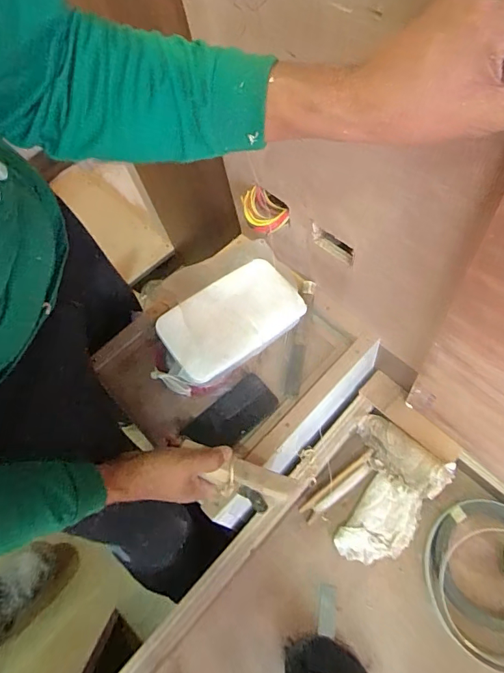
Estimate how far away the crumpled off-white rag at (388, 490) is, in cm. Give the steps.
Endpoints: (413, 439), (341, 556)
True size ~ 23.2 cm
Apparent size = sqrt((413 - 341)**2 + (556 - 439)**2) = 137 px
Focal length ~ 430 px
Depth = focal length * true size / apparent size = 430 * 23.2 / 137 = 72.8 cm
